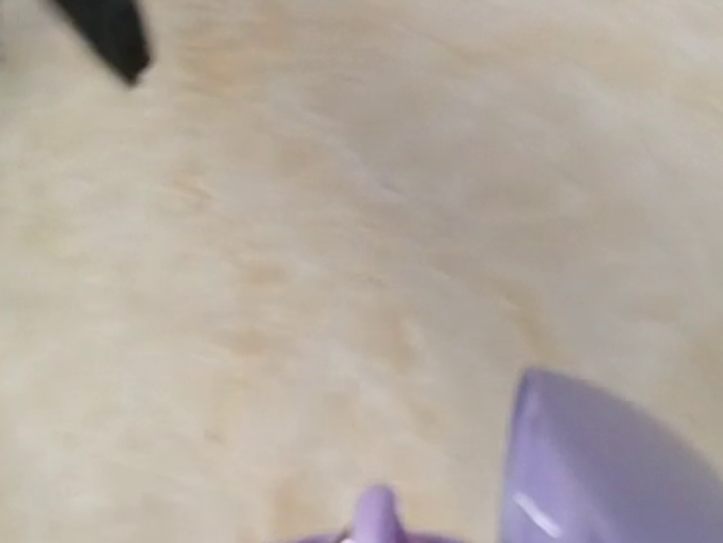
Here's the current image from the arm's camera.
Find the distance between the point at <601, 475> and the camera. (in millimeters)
87 millimeters.
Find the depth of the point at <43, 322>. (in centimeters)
42.8 centimeters.
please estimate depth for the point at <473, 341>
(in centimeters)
37.8 centimeters.
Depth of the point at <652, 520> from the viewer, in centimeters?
7.9 centimeters.
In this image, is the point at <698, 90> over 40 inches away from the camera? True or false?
False.
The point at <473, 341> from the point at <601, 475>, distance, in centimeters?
29.2 centimeters.
